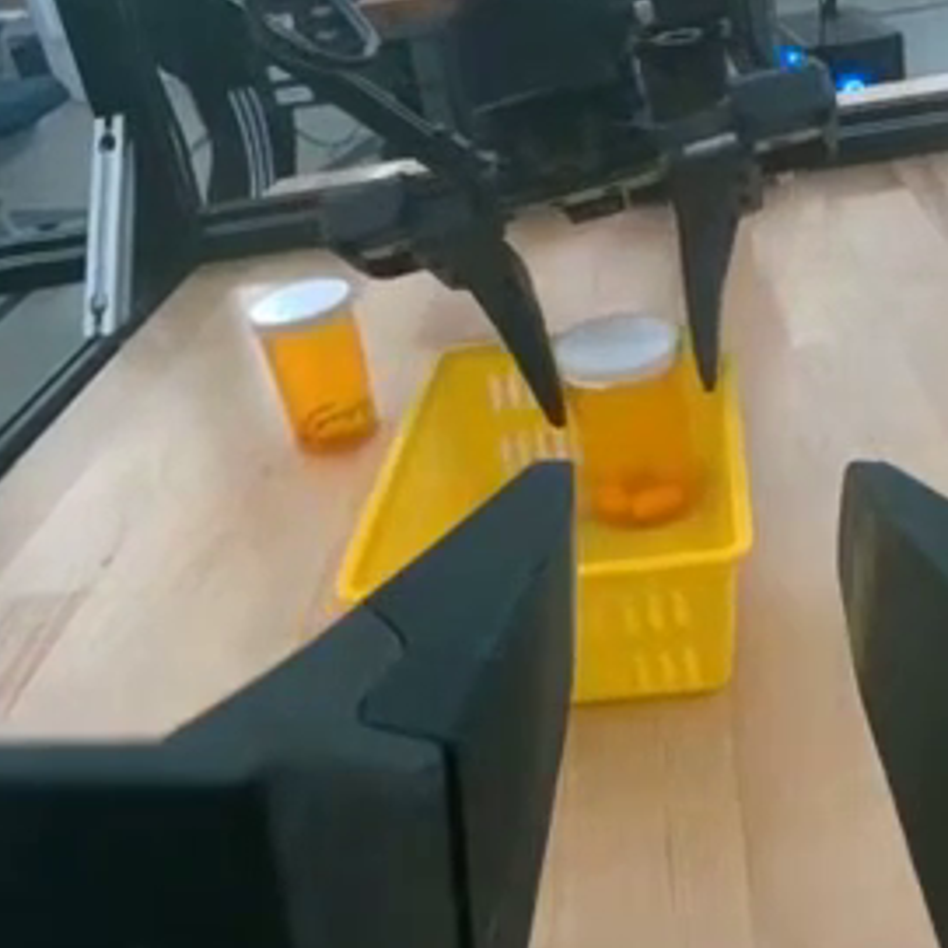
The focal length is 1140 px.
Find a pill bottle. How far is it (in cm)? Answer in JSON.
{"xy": [638, 425], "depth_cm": 38.7}
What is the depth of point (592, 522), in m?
0.413
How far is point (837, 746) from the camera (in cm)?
30.2
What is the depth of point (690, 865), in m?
0.274
